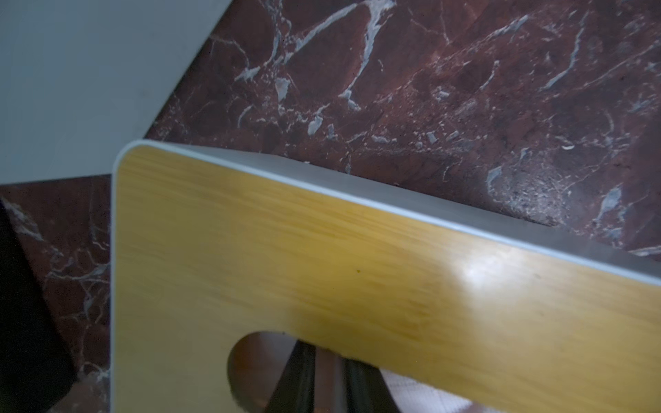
Range to the spot at pixel (62,184)?
Answer: 20 centimetres
Could you estimate how far the spot at pixel (121,324) is from the camera?
Answer: 9 centimetres
camera to the spot at pixel (140,169) distance pls
Answer: 7 centimetres
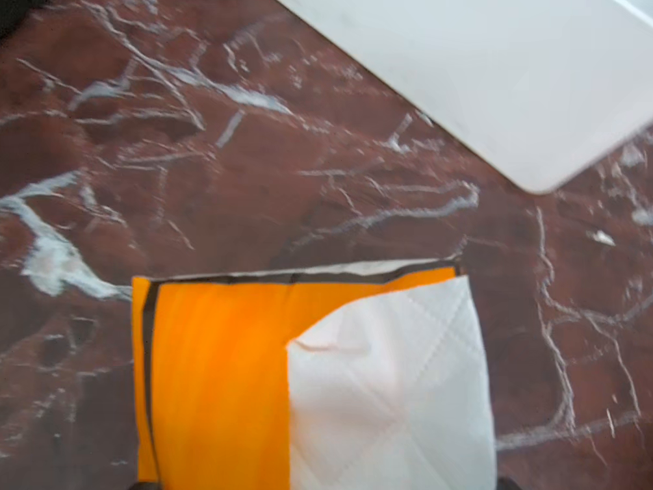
Range to the spot at pixel (313,41)?
Answer: 23 centimetres
Could you estimate how far the spot at pixel (190,249) is from the camera?
Answer: 19 centimetres
camera to the spot at pixel (273,188) distance pls
Answer: 20 centimetres
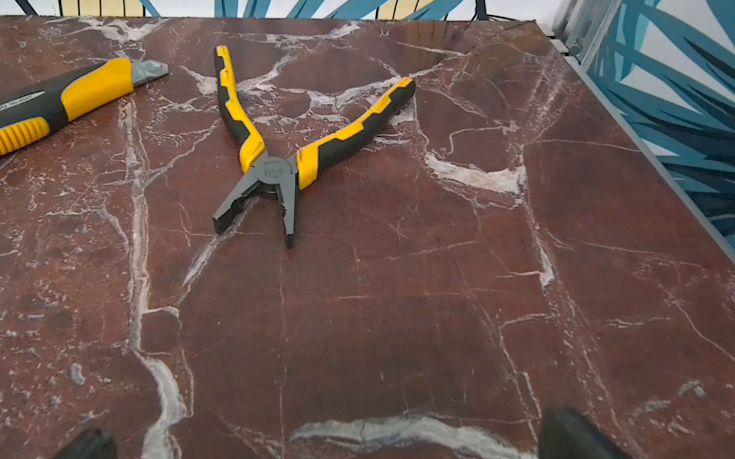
Range to the spot at pixel (326,182)?
Answer: 27 centimetres
Could you estimate how far the spot at pixel (431,280) is from the camera?
Answer: 24 centimetres
camera to the spot at pixel (673,0) distance pls
Answer: 38 centimetres
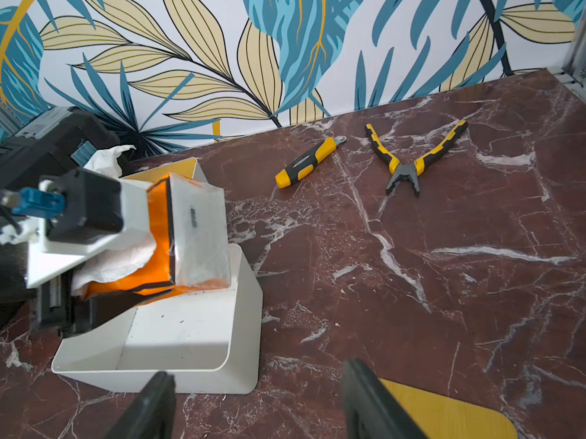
Range to the spot at pixel (539,373)?
Answer: 30 centimetres
Could you estimate how far the spot at pixel (221,275) is from the camera?
Answer: 25 centimetres
camera to the spot at pixel (54,118) distance pls
Answer: 53 centimetres
